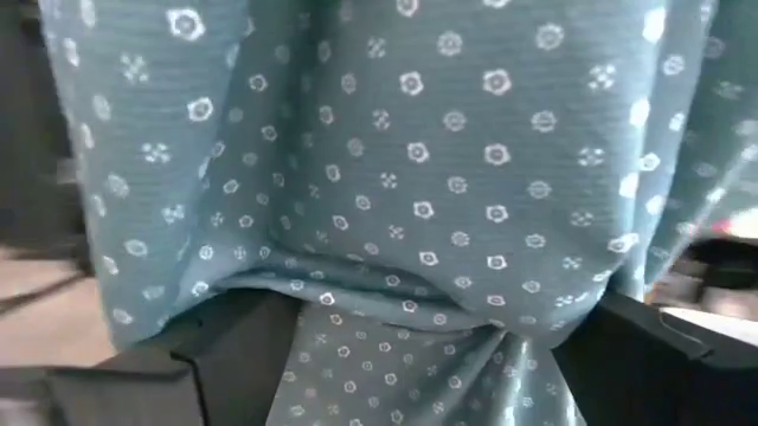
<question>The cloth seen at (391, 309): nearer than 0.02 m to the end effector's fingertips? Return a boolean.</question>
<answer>false</answer>
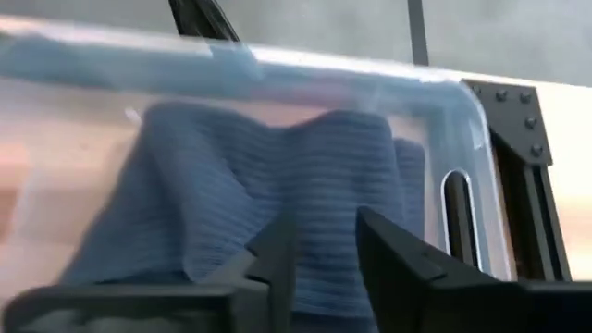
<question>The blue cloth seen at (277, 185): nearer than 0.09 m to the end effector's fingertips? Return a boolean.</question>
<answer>true</answer>
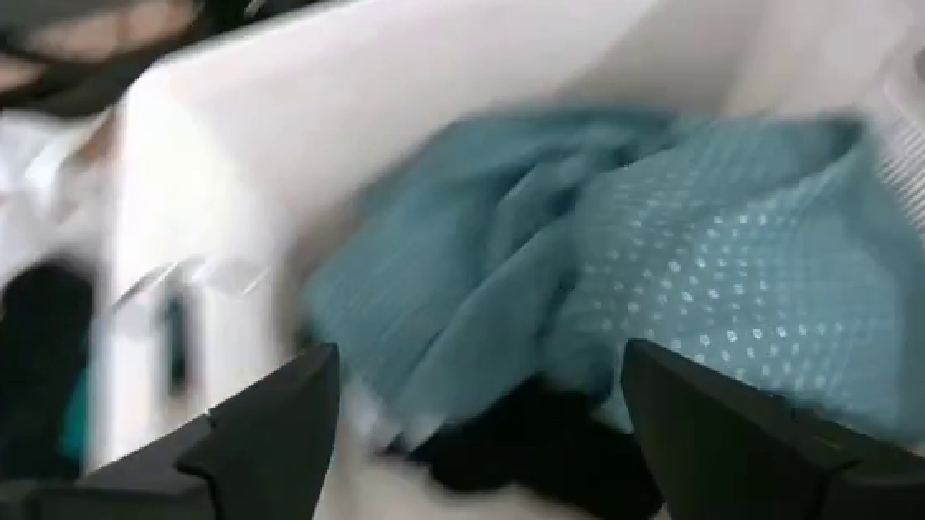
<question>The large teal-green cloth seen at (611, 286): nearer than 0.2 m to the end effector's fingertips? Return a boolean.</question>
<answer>true</answer>
